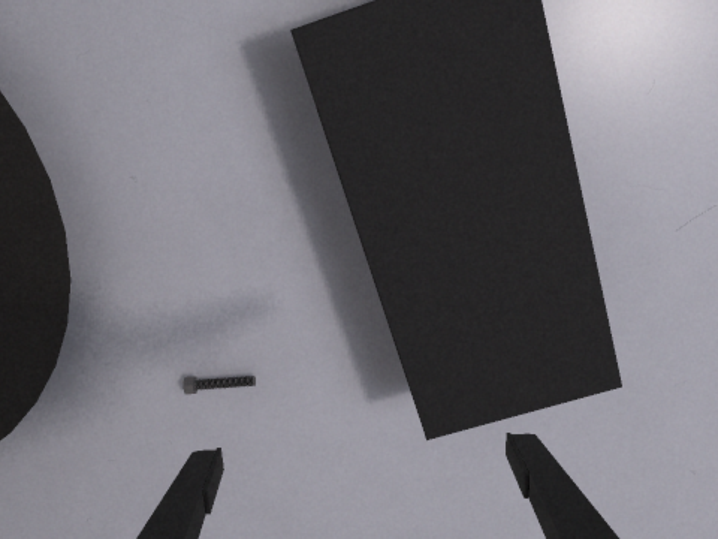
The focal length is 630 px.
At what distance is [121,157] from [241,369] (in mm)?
107

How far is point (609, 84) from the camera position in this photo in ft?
0.827

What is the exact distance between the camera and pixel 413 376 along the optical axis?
0.791 feet

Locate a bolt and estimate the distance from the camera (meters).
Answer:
[213, 384], 0.287 meters

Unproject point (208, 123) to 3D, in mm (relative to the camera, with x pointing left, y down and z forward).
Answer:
(61, -59, 255)

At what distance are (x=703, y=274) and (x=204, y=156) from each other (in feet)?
0.724

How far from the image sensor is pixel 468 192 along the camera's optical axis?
218 millimetres

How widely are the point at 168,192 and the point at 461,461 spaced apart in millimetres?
186

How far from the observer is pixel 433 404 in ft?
0.804

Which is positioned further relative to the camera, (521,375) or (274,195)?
(274,195)

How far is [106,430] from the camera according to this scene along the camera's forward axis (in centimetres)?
30.2

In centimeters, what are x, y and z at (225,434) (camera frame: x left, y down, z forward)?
(6.4, 7.9, 30.3)

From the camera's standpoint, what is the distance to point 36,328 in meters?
0.265

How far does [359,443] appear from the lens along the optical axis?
0.305m

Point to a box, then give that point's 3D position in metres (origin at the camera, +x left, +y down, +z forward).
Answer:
(465, 202), at (-0.037, -0.023, 0.219)

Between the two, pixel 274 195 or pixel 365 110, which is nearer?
pixel 365 110

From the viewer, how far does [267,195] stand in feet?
0.870

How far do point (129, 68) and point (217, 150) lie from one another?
0.150 ft

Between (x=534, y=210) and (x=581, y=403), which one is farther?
(x=581, y=403)
